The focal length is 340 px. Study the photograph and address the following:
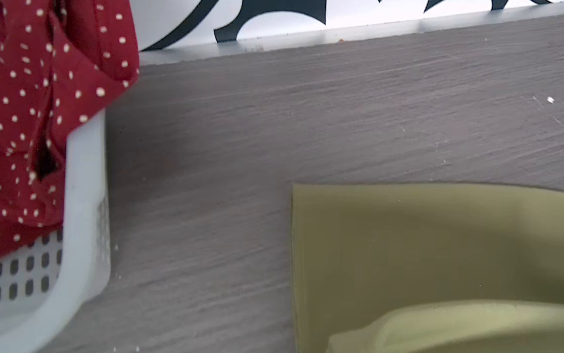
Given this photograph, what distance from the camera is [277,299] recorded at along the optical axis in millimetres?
268

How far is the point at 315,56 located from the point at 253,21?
7.7 centimetres

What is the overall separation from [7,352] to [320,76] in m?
0.287

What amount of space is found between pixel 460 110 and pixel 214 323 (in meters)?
0.294

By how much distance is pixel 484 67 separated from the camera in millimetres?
340

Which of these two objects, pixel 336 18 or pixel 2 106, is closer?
pixel 2 106

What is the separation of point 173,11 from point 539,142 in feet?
1.270

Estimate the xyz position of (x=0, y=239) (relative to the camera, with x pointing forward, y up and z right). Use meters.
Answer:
(0.278, -0.042, -0.190)

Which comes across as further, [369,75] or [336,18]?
[336,18]

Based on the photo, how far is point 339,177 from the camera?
0.994 feet

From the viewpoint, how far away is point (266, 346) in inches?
10.08

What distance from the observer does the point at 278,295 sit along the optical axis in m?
0.268

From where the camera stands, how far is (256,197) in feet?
0.984

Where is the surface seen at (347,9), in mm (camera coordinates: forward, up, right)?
(373, 175, 76)

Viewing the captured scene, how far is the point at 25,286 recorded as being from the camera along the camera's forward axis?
0.276m

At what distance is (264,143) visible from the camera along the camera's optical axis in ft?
1.046

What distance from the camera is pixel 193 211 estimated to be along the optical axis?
0.976 ft

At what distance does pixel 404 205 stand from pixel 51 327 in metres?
0.240

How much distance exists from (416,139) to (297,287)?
173 millimetres

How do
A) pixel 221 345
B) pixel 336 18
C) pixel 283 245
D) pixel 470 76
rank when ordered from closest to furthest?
1. pixel 221 345
2. pixel 283 245
3. pixel 470 76
4. pixel 336 18

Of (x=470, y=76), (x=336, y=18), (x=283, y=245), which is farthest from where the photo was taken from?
(x=336, y=18)

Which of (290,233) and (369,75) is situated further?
(369,75)

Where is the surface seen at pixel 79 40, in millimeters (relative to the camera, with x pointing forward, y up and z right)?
(219, 72, -111)
